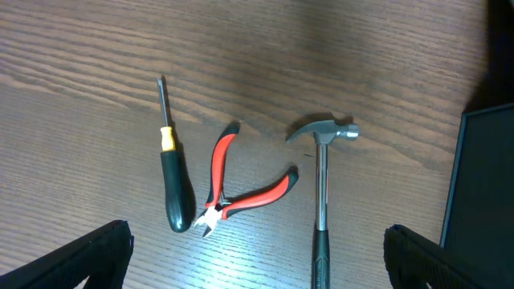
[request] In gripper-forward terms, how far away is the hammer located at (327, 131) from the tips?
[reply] Roughly 154 millimeters ahead of the tips.
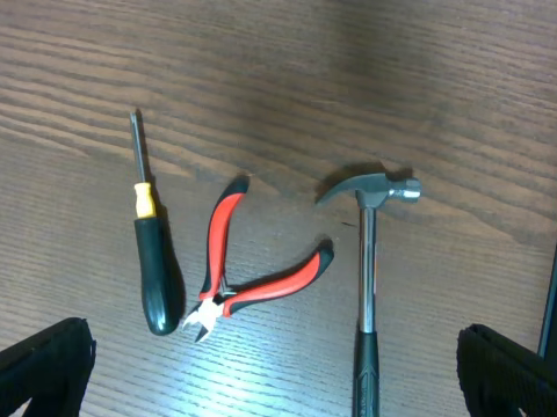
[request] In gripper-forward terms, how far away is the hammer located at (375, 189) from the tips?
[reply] Roughly 154 millimeters ahead of the tips.
